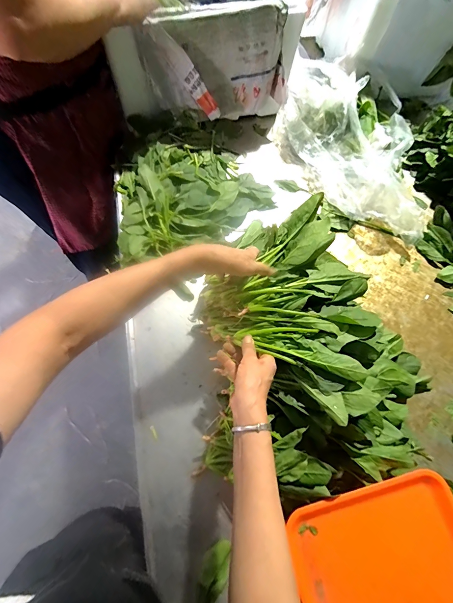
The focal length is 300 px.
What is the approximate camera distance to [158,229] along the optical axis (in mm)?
653

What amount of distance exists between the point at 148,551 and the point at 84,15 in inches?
32.88

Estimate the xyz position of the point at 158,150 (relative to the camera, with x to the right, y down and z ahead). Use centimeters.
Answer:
(-16.2, -36.3, 70.9)

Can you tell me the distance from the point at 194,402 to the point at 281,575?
12.05 inches

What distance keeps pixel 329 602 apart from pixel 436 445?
0.33 m

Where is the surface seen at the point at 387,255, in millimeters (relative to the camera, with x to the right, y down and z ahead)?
(380, -110, 702)

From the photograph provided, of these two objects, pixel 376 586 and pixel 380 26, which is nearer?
pixel 376 586

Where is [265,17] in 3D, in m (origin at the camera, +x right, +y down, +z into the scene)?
(0.082, -0.602, 0.626)

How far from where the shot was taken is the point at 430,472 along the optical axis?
417mm

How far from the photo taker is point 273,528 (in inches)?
11.78

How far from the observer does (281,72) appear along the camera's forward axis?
734 mm

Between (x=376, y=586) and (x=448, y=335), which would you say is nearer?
(x=376, y=586)

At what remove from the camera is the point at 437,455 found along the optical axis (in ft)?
1.77

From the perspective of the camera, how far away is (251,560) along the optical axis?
11.32 inches

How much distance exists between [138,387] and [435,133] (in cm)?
97.0

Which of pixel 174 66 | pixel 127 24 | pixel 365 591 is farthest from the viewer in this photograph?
pixel 174 66

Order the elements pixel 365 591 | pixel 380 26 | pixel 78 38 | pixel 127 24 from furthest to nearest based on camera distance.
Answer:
pixel 380 26 > pixel 127 24 > pixel 78 38 > pixel 365 591

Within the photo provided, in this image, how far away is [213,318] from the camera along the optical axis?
1.681ft

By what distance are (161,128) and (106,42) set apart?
199 mm

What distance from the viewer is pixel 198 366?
22.63 inches

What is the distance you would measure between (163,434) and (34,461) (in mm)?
1033

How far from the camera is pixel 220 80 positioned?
0.71m

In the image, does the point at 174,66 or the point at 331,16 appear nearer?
the point at 174,66
